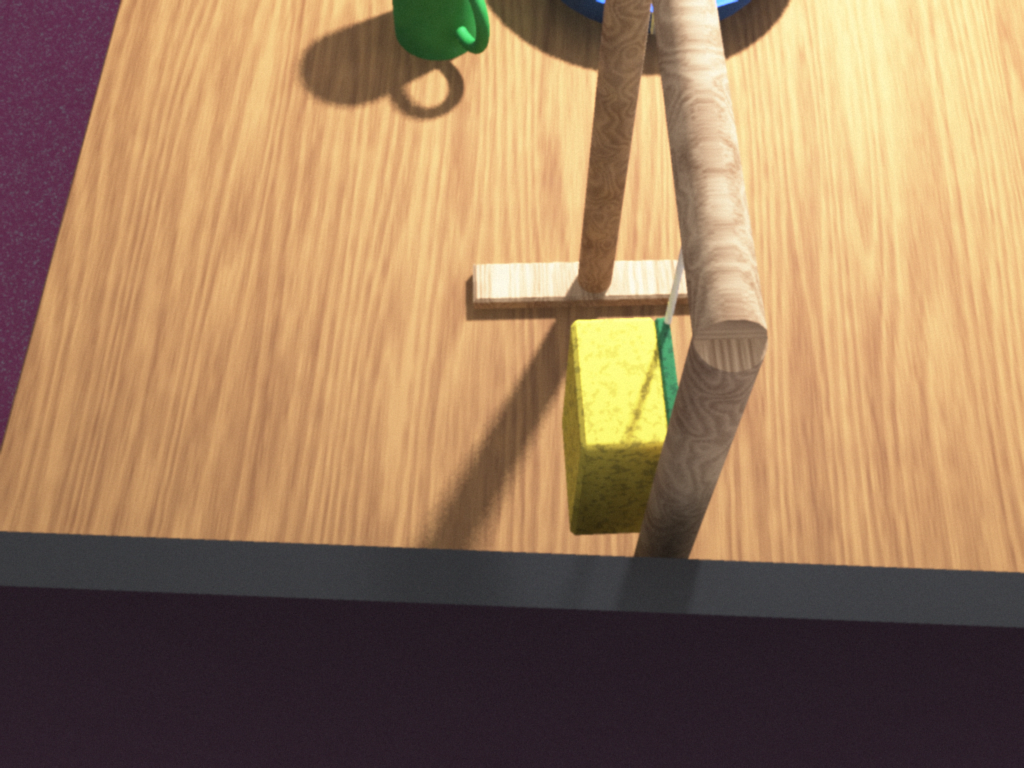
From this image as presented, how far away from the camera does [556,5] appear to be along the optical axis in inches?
37.11

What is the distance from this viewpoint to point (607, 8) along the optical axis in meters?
0.59

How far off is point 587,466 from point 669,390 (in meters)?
0.04

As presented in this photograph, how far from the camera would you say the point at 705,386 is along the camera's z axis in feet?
1.24

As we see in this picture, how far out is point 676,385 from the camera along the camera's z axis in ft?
1.57

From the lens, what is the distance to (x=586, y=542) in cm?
73.0

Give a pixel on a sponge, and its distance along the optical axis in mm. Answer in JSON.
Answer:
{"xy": [615, 420], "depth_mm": 472}

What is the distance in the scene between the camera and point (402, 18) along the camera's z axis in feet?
2.92

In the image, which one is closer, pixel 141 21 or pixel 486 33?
pixel 486 33

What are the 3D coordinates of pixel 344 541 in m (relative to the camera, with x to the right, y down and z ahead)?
(-0.100, 0.094, 0.729)

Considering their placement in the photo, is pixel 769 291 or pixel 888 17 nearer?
pixel 769 291

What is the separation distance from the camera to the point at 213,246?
32.72 inches

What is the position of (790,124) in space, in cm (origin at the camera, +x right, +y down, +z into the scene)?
(20.2, -18.8, 88.7)

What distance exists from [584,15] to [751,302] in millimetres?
626

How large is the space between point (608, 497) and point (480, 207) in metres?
0.39

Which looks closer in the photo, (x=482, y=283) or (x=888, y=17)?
(x=482, y=283)

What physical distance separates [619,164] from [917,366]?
25.3 centimetres

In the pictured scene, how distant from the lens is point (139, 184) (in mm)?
856
